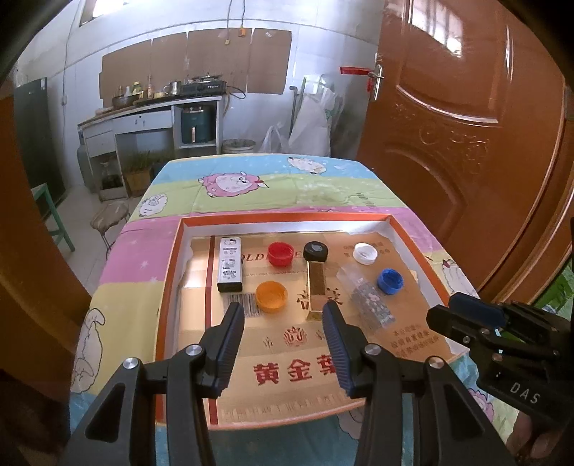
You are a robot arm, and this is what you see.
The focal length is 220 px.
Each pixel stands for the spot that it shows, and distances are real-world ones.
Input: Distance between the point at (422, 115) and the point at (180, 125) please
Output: 152.8 cm
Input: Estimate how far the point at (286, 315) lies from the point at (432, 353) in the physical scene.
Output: 16.9 cm
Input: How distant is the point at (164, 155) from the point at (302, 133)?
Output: 114.8 cm
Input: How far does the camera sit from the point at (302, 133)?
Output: 129.9 cm
